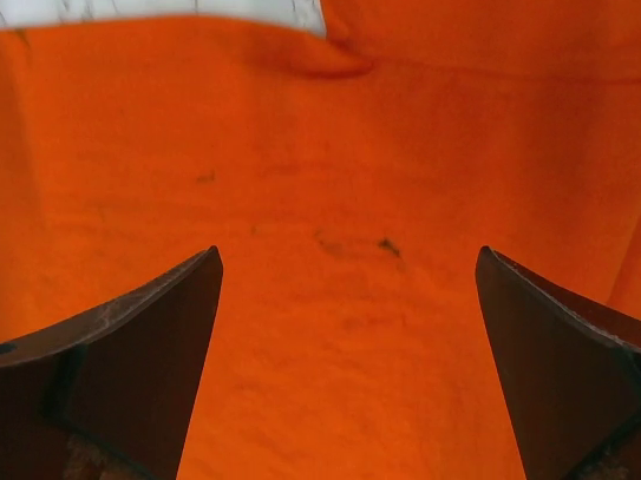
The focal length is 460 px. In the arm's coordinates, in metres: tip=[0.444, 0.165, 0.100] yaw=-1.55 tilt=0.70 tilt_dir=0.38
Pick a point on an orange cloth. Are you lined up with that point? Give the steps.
Orange cloth: pixel (490, 96)
Spot straight below the gripper: (397, 204)
Error right in the image ≈ 0.042 m
Error up in the image ≈ 0.052 m
Image right, in the arm's axes = (cos(yaw), sin(yaw)) = (cos(-1.55), sin(-1.55)) = (0.021, -1.000)
Image up, in the arm's axes = (-sin(yaw), cos(yaw)) = (1.000, 0.021)
Move = error right × image right + error up × image up = 0.042 × (0.021, -1.000) + 0.052 × (1.000, 0.021) = (0.053, -0.041) m
New position = tip + move = (0.444, 0.165) + (0.053, -0.041) = (0.497, 0.124) m
Distance to move = √(0.053² + (-0.041)²) = 0.067 m
Lined up (within 0.02 m)? 0.067 ≥ 0.02, so no
